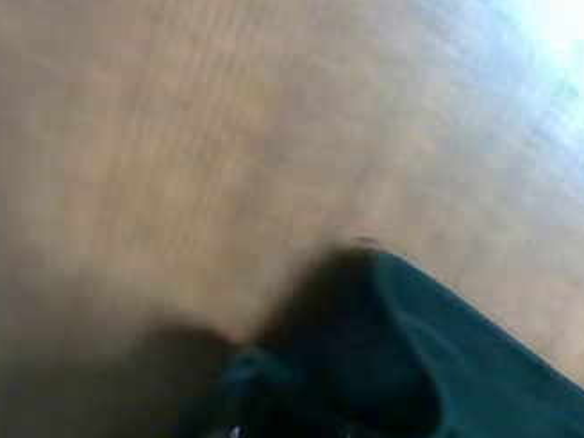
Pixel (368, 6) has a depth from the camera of 11 centimeters.
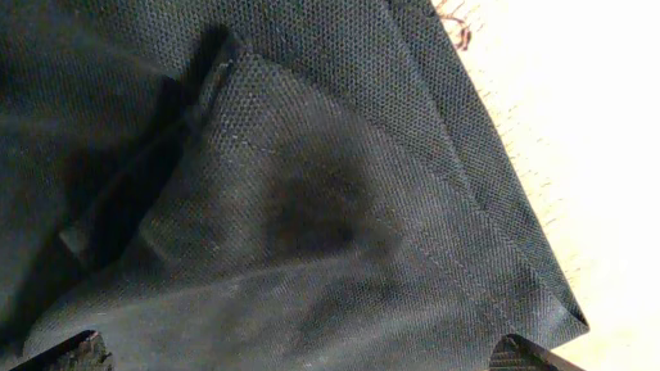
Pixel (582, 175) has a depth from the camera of 11 centimeters.
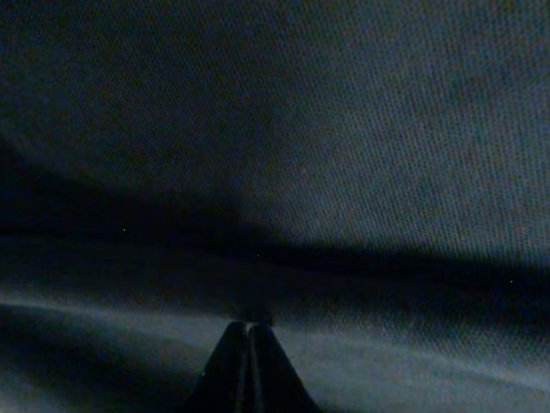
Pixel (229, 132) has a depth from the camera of 8 centimeters.
